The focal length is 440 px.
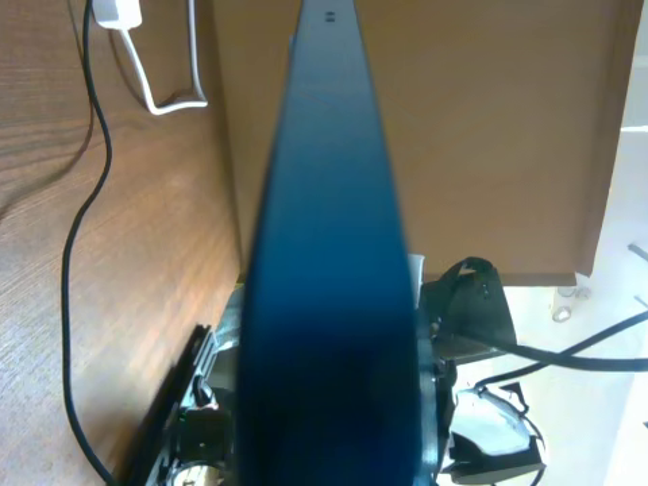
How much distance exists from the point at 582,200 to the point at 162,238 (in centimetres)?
83.3

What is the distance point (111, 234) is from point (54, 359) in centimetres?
13.7

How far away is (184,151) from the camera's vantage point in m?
0.654

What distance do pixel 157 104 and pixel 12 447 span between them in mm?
412

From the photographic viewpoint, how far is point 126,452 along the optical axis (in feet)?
1.500

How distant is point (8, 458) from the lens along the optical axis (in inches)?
11.83

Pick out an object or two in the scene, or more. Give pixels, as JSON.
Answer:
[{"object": "phone", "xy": [331, 270]}]

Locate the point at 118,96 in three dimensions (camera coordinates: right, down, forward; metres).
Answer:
(-0.216, -0.154, 0.463)

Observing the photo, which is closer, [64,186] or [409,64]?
[64,186]

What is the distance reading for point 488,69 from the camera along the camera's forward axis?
82.4cm

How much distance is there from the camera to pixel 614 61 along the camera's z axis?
80.9 centimetres

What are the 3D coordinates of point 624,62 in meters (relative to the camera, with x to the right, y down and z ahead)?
(0.567, -0.340, 0.808)

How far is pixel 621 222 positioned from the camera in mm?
2559

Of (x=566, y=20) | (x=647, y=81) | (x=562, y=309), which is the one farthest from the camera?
(x=562, y=309)

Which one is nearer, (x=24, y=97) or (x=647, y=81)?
(x=24, y=97)

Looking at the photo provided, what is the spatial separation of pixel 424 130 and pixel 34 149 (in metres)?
0.696

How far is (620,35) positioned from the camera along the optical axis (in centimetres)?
79.3

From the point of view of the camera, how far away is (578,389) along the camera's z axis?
9.701 feet
